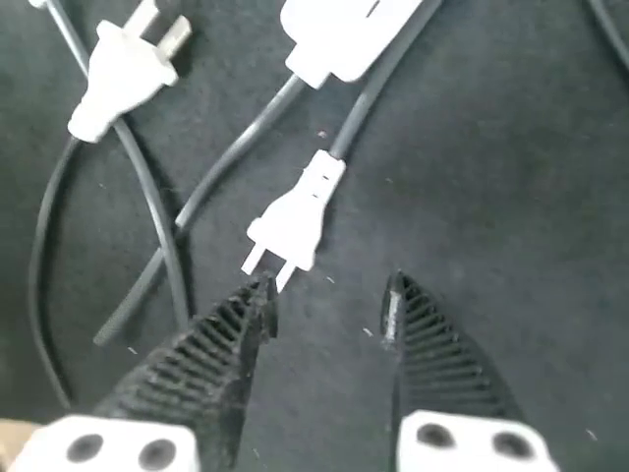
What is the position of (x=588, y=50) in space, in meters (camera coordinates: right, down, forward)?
(0.085, -0.055, 0.136)

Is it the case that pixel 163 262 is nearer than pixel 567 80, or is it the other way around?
pixel 567 80

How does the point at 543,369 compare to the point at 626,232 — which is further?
the point at 543,369

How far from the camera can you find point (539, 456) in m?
0.071

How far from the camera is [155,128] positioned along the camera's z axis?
15.9 cm

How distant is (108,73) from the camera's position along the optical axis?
140mm

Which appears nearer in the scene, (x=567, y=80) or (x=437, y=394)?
(x=437, y=394)

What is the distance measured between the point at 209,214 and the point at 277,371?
0.072m

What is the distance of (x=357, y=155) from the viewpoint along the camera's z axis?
0.507 ft

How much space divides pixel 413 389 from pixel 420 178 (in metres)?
0.086

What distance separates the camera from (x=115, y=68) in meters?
0.140

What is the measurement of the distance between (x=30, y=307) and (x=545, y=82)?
21.4 cm

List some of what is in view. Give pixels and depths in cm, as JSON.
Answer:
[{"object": "white two-prong plug", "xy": [290, 220], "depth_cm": 15.8}, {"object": "white outlet block", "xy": [345, 35], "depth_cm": 13.3}]

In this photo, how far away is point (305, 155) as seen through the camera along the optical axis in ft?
0.513

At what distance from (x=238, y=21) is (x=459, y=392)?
0.411ft

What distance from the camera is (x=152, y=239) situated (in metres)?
0.174

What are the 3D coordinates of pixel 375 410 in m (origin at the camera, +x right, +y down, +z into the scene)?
(0.028, 0.076, 0.188)

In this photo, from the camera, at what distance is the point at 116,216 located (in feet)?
0.565
